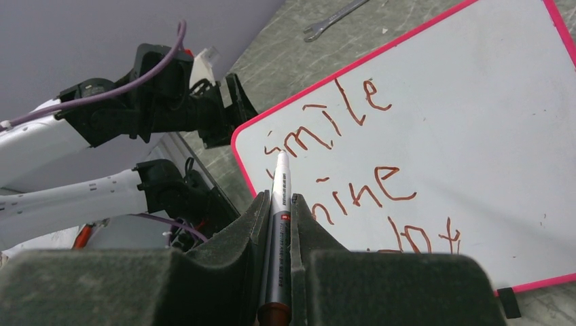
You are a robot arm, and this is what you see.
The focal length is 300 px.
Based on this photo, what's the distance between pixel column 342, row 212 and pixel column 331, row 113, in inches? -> Straight line: 4.5 inches.
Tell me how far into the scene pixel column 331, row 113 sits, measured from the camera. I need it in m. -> That's 0.330 meters.
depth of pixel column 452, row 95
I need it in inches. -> 11.3 inches, roughly.
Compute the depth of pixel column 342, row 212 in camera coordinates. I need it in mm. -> Depth: 341 millimeters.
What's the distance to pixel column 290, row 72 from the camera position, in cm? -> The camera is 63.1 centimeters from pixel column 290, row 72.
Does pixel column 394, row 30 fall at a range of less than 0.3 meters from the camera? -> No.
